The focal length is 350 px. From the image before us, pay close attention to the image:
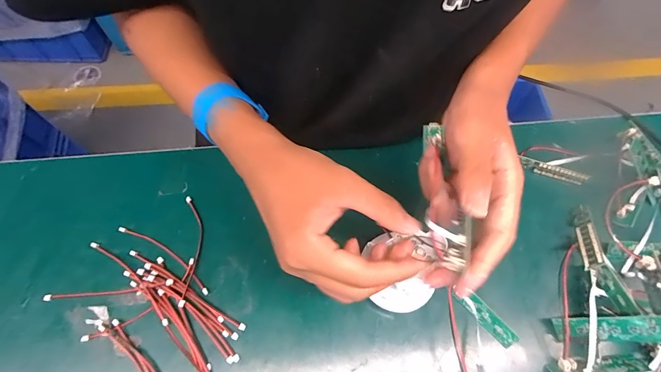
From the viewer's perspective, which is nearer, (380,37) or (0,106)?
(380,37)

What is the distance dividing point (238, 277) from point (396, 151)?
208 mm

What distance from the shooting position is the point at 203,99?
0.923ft

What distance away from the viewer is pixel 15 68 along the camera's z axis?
1.364 meters

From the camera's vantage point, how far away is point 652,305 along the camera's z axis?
303 mm

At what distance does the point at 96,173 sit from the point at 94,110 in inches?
47.77

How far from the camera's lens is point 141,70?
143.9cm

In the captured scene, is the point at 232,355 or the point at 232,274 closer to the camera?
the point at 232,355

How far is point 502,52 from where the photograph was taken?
27.6 centimetres

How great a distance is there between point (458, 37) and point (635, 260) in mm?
289

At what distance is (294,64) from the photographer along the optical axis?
0.261 meters

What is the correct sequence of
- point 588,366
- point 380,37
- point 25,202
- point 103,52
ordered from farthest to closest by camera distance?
1. point 103,52
2. point 25,202
3. point 588,366
4. point 380,37

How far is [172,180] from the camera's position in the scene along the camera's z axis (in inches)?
14.31

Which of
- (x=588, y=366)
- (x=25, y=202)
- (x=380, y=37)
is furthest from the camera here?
(x=25, y=202)

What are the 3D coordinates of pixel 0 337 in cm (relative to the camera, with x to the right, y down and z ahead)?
(-27.4, 12.6, 30.2)

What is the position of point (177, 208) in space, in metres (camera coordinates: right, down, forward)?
(-0.151, 0.022, 0.351)

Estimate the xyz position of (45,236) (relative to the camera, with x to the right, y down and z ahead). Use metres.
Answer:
(-0.269, 0.048, 0.339)

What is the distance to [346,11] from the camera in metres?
0.225

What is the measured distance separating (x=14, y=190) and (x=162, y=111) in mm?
1335

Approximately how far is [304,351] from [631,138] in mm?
430

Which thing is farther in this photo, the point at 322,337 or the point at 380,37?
the point at 322,337

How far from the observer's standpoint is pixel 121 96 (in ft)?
4.574

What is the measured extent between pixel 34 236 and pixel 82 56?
1.404 m
